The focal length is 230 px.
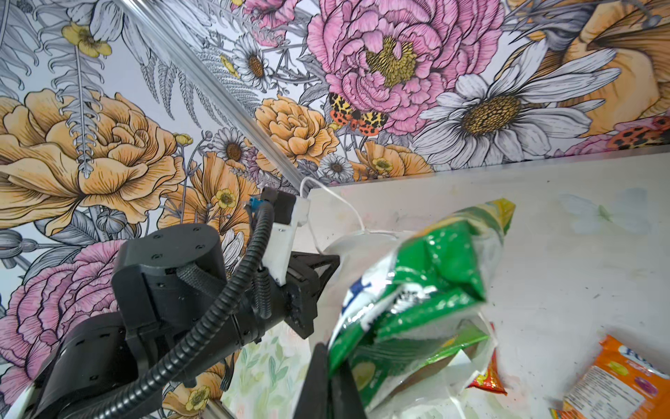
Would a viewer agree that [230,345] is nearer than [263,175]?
Yes

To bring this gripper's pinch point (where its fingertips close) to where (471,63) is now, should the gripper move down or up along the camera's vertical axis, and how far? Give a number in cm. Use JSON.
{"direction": "up", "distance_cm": 31.7}

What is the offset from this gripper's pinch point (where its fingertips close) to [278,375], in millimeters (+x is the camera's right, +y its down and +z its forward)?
(-126, 316, 507)

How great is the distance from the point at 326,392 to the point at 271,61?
2.159 ft

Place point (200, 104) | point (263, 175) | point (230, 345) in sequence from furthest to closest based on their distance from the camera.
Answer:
point (263, 175) → point (200, 104) → point (230, 345)

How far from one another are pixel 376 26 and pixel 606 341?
1.887 feet

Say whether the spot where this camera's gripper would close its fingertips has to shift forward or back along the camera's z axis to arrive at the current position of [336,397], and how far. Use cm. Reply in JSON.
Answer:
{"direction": "back", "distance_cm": 3.0}

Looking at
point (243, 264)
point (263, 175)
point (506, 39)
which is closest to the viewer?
point (243, 264)

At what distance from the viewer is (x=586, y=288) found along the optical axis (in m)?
0.374

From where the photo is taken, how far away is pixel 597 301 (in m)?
0.360

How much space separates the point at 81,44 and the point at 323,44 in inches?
19.63

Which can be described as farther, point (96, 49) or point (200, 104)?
point (200, 104)

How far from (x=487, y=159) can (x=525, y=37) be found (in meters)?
0.255

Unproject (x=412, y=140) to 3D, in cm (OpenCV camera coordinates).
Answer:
(21.6, -19.7, 60.4)

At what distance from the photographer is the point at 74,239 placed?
0.480 meters

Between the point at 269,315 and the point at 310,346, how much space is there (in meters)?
0.120

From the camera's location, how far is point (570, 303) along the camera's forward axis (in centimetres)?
37.5

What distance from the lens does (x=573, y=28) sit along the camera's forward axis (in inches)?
13.49

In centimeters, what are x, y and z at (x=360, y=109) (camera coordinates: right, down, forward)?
(8.0, -26.2, 58.4)

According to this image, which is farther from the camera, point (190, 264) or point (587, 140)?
point (587, 140)

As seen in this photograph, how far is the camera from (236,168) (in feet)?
2.466

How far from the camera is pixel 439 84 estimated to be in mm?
470

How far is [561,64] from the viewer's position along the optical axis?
379 millimetres

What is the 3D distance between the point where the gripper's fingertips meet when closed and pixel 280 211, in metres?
0.163

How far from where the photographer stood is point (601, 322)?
34.8 cm

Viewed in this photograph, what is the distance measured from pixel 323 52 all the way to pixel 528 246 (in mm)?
550

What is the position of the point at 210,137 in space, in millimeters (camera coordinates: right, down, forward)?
(-345, -230, 686)
